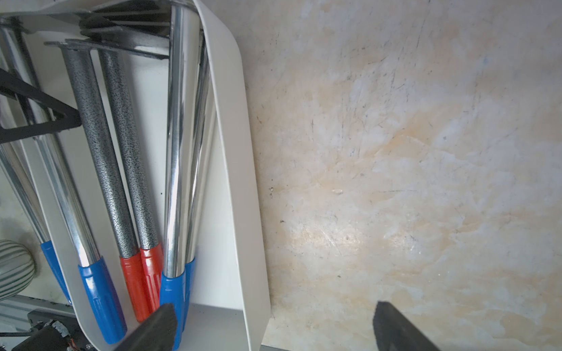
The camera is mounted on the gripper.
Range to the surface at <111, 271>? 11.6 inches
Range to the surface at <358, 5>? 7.7 inches
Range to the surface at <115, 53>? 9.0 inches
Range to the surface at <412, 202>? 8.5 inches
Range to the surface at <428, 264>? 8.8 inches
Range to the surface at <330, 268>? 10.1 inches
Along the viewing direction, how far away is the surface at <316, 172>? 9.4 inches
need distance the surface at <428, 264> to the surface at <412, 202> 2.4 inches
